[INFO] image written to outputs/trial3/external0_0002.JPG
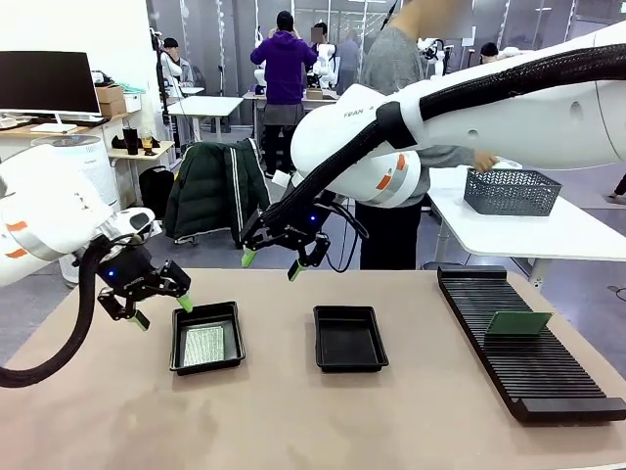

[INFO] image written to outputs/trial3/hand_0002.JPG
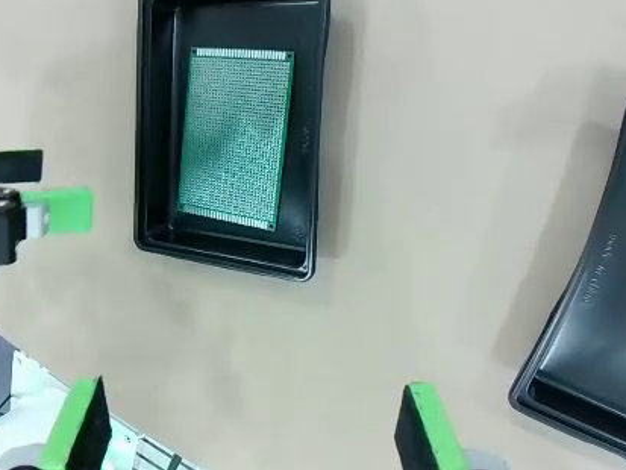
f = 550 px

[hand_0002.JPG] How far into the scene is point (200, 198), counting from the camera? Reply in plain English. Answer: About 38.1 cm from the camera.
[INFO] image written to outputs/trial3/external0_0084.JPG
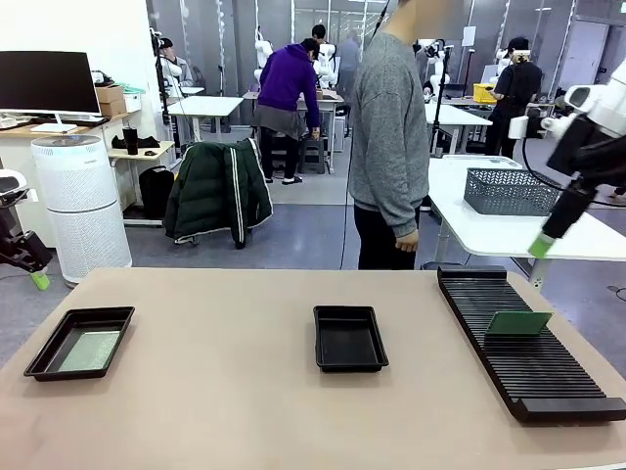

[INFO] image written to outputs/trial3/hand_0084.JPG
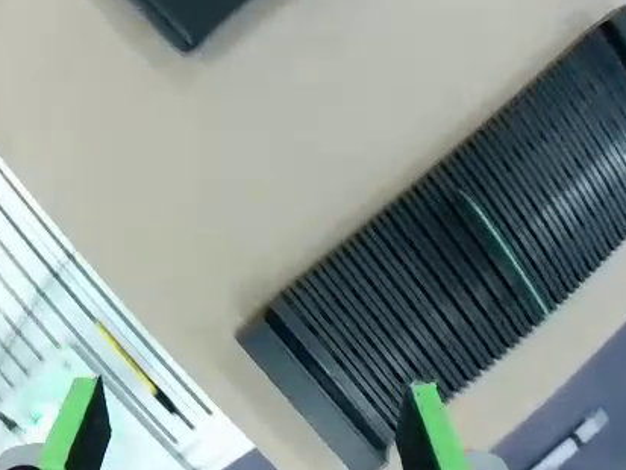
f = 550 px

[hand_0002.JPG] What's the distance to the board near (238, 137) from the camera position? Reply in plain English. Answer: It's roughly 36.2 cm from the lens.
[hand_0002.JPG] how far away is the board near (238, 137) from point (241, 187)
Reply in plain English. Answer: Roughly 3.4 cm in a straight line.
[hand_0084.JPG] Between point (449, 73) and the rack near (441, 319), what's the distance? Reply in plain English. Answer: Close to 22.1 cm.
